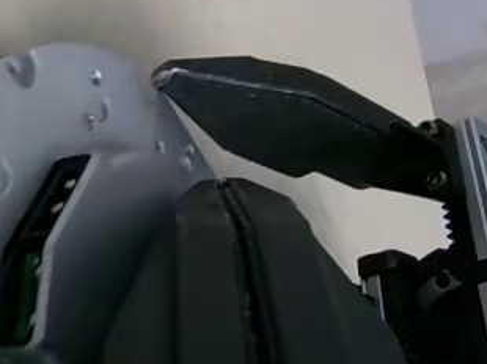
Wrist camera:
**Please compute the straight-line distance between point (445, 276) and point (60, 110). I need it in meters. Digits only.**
0.099

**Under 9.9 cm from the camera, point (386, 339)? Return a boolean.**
true

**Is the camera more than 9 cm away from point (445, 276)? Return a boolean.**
true

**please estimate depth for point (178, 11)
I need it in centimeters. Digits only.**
19.2

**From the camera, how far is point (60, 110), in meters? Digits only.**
0.092

